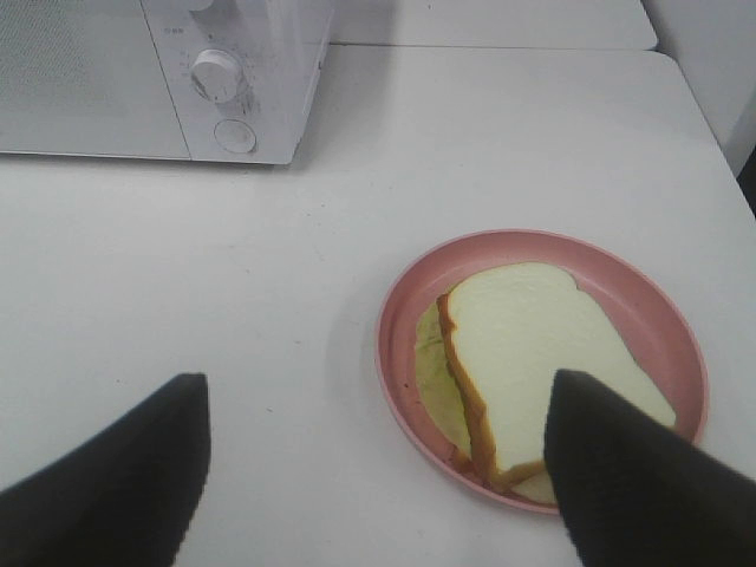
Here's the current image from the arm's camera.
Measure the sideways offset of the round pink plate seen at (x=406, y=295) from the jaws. 2.7 centimeters to the right
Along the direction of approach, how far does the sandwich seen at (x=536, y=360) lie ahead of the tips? 20.1 centimeters
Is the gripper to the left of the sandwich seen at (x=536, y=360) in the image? Yes
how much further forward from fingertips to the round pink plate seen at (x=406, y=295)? 28.4 centimeters
